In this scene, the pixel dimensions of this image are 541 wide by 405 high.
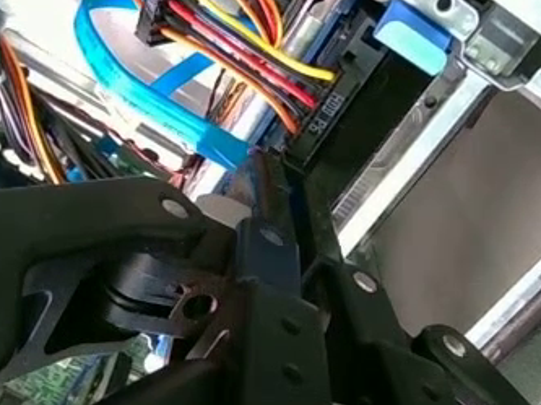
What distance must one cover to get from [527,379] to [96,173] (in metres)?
0.177

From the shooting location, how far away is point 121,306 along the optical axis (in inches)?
4.36

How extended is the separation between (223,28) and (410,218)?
177 mm

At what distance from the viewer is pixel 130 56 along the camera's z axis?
308 mm

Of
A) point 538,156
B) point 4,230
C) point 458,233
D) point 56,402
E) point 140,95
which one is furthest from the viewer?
point 56,402

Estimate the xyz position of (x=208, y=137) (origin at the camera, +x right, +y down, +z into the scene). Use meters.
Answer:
(-0.016, -0.017, 0.167)

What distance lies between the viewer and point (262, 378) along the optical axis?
81mm

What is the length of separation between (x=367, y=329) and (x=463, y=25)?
73 millimetres

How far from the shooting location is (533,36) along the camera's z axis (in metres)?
0.151

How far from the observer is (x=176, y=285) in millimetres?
112

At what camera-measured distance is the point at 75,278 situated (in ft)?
0.319

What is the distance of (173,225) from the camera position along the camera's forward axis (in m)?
0.109

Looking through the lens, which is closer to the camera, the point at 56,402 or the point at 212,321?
the point at 212,321

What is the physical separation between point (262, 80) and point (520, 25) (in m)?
0.059

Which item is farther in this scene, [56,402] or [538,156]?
[56,402]

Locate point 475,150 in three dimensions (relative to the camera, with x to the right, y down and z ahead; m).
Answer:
(0.086, -0.022, 0.278)

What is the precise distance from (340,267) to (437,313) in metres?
0.119

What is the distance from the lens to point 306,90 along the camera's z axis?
6.01 inches

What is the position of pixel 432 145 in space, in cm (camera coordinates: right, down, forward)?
(3.9, -1.4, 16.1)

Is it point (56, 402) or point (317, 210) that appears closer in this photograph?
point (317, 210)

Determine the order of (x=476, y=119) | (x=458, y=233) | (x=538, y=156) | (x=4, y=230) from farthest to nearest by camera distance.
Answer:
(x=476, y=119) → (x=458, y=233) → (x=538, y=156) → (x=4, y=230)

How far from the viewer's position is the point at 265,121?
0.168 metres

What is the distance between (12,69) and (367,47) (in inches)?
5.91
